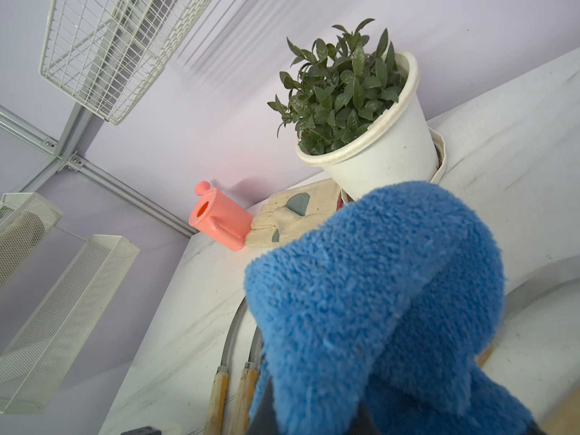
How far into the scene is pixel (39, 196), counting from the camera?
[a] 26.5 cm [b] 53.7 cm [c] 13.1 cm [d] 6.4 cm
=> b
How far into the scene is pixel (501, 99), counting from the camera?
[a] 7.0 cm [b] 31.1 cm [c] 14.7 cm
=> b
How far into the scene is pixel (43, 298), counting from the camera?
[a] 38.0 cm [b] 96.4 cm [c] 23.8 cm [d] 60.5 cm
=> d
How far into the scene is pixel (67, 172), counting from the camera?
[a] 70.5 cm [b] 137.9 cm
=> a
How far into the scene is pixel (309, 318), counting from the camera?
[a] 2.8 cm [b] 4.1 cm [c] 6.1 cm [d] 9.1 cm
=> c
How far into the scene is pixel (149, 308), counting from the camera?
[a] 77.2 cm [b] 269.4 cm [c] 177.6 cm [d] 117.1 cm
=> a
